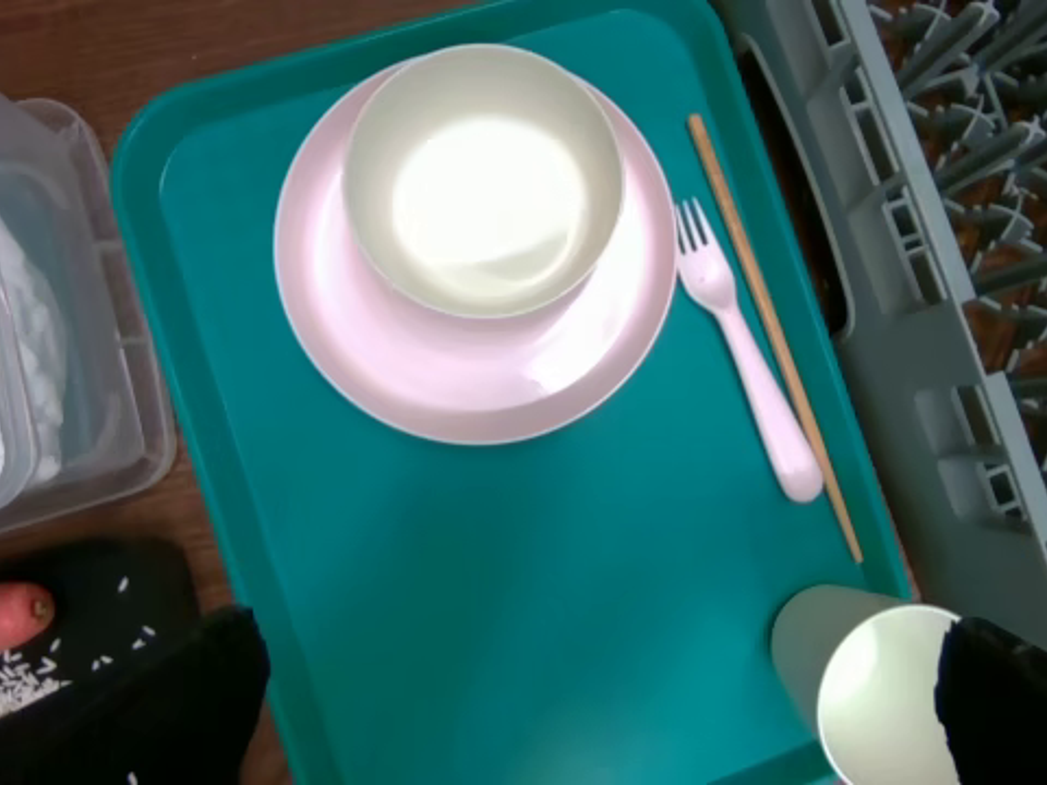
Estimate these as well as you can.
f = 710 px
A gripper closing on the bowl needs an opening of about 12 cm.
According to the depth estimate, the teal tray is 34 cm from the camera.
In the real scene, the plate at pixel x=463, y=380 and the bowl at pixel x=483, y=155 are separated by 11 cm, point to point.
